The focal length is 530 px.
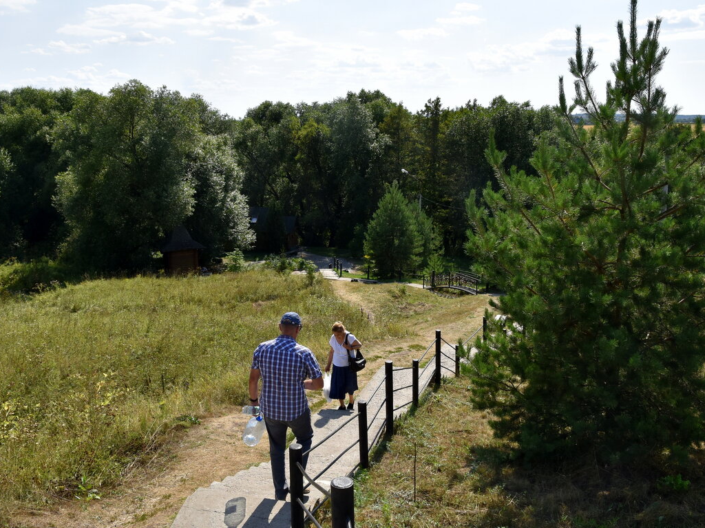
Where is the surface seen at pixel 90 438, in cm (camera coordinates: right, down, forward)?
(-322, 215, 646)

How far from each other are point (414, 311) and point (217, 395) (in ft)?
43.2

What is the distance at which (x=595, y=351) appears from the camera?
5.63 metres

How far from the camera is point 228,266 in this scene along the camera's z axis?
28.5m

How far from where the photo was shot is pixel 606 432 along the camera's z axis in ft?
19.5

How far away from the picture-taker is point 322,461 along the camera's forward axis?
627 cm

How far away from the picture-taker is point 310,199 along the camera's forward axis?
51145mm

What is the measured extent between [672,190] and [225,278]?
20.1m

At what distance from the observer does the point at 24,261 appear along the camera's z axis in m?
34.5

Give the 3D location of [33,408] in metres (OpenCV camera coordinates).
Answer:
(-5.07, 2.30, 8.33)

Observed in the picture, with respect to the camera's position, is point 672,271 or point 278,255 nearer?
point 672,271

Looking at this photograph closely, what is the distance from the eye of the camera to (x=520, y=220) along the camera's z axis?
6.42 m

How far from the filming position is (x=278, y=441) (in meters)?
4.99

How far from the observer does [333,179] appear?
49.0 m

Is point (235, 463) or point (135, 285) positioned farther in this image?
point (135, 285)

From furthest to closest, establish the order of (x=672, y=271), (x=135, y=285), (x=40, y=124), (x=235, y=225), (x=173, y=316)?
(x=40, y=124), (x=235, y=225), (x=135, y=285), (x=173, y=316), (x=672, y=271)

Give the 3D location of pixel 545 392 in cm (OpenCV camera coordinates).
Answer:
(223, 148, 608)

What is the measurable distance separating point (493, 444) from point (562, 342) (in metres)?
1.98

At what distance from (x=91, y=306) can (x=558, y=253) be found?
16.1 metres

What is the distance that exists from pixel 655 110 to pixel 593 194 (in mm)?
1241

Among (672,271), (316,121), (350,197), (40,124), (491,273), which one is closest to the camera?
(672,271)

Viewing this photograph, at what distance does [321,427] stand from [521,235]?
12.3ft
